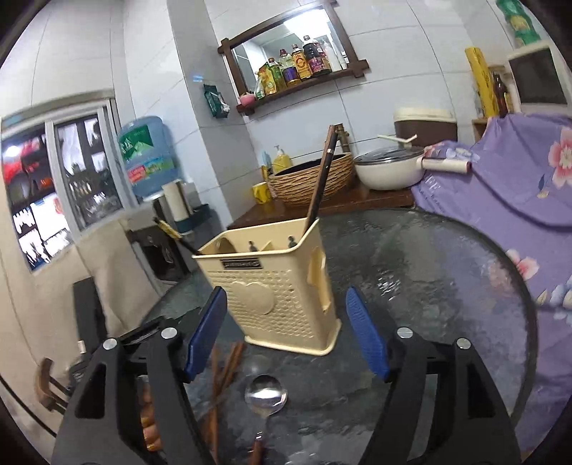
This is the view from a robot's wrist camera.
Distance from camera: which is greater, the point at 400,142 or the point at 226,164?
The point at 226,164
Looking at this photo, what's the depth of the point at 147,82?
87.1 centimeters
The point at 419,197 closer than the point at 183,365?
No
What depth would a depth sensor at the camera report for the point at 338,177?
81.0 centimeters
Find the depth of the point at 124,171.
99.5 centimeters
